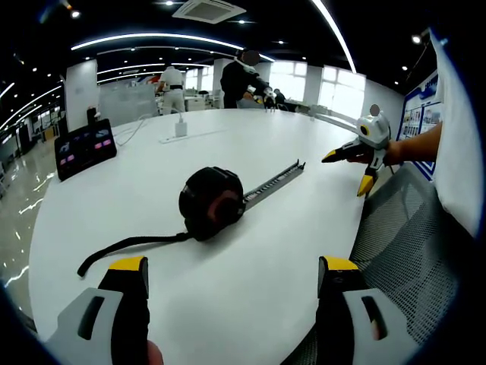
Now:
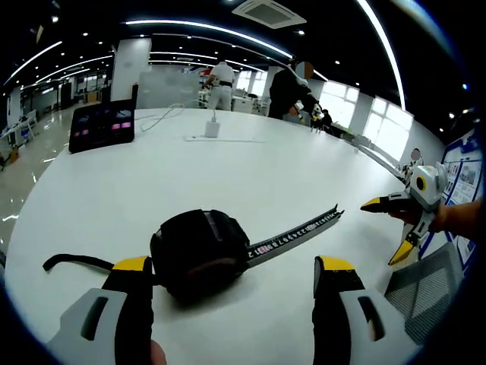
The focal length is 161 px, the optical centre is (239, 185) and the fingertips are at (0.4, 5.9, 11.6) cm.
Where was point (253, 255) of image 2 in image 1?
[245, 201]
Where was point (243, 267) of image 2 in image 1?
[242, 205]
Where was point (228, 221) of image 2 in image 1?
[226, 170]
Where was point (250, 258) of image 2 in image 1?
[244, 203]
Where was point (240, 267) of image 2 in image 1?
[240, 204]
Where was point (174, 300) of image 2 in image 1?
[201, 247]
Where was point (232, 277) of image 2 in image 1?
[237, 214]
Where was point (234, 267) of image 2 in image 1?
[237, 203]
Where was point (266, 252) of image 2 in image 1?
[254, 198]
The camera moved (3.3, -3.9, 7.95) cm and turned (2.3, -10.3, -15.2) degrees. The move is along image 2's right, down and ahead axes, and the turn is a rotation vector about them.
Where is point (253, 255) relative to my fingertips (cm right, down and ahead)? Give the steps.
Same point in image 1: (245, 201)
Lens distortion: too large to triangulate
Depth by eye: about 18.3 cm
Right of the camera: about 1.7 cm
Down from the camera: about 8.5 cm
From the fingertips = (right, down, depth) - fingertips = (1.7, 8.5, 18.3) - (0.4, 5.9, 11.6) = (1.3, 2.6, 6.7) cm
If I closed now, would that point be between the fingertips? no
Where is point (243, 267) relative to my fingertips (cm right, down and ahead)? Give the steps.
Same point in image 1: (242, 205)
Lens distortion: too large to triangulate
Depth by eye: about 14.2 cm
Right of the camera: about 0.4 cm
Down from the camera: about 8.0 cm
From the fingertips = (right, down, depth) - fingertips = (0.4, 8.0, 14.2) - (0.4, 5.9, 11.6) = (0.0, 2.1, 2.6) cm
If I closed now, would that point be between the fingertips? no
